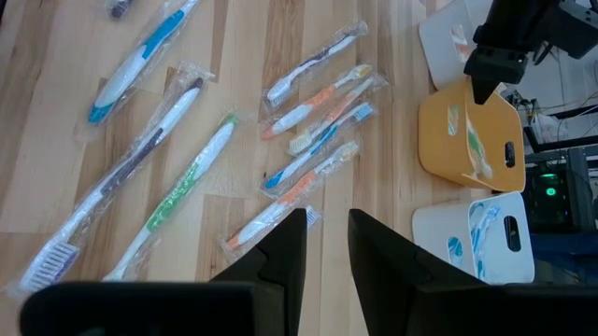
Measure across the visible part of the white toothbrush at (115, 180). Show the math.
True size ~ 16.2 cm
Edges: (29, 291), (182, 95)
Apparent size = sqrt((182 - 29)**2 + (291 - 95)**2) = 249 px
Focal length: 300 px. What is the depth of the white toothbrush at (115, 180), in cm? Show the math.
Distance = focal length * true size / apparent size = 300 * 16.2 / 249 = 19.5 cm
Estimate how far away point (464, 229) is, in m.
0.36
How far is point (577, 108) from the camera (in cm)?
319.3
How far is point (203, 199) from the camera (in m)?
0.25
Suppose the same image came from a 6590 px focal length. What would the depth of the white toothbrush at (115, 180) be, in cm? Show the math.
Distance = focal length * true size / apparent size = 6590 * 16.2 / 249 = 428.7 cm
